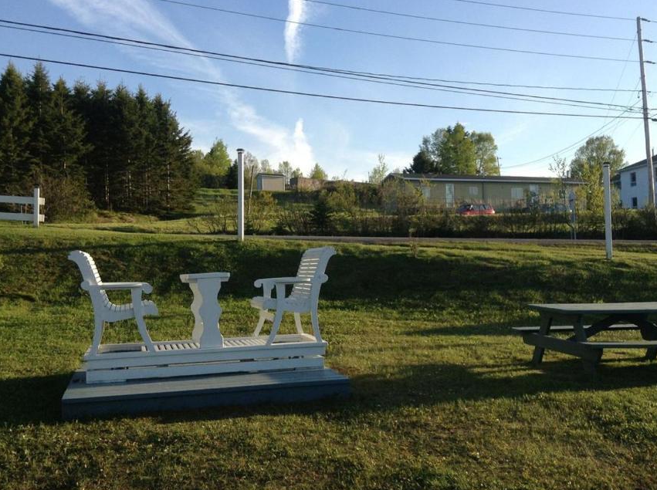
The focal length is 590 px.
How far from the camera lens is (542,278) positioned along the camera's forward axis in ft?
40.5

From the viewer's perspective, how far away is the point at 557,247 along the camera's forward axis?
1731 centimetres

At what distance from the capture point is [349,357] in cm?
678

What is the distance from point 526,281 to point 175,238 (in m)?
8.11

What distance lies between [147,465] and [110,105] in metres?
35.7

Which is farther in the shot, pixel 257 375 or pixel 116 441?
pixel 257 375

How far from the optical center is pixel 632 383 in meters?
5.64

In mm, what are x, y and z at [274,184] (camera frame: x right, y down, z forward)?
(-5286, -5894, 58108)

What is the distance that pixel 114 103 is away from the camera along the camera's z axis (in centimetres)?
3570

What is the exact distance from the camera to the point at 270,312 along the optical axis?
8029 mm

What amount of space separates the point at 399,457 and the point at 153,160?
35080 mm

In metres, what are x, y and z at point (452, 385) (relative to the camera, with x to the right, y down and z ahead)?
(1.15, 1.30, 5.49)

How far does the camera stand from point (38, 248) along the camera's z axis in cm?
1239

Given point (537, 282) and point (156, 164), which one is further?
point (156, 164)

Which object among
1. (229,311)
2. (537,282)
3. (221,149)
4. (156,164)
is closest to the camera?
(229,311)

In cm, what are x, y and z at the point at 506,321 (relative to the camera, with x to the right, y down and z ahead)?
(298, 128, 989)

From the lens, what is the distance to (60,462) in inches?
145

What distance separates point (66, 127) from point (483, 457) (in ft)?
107

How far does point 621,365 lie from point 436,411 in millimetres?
3127

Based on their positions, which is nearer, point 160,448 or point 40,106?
point 160,448

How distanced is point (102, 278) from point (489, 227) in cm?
1485

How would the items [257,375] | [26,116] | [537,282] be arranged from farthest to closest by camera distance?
[26,116], [537,282], [257,375]

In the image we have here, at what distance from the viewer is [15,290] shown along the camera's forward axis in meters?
10.8
